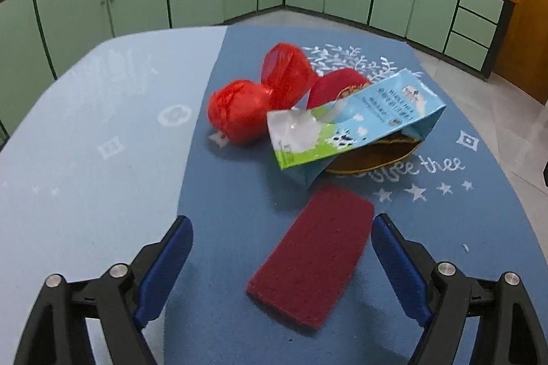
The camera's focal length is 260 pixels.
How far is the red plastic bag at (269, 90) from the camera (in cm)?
18.2
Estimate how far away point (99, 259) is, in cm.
11.7
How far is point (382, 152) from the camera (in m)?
0.19
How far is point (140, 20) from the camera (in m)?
1.30
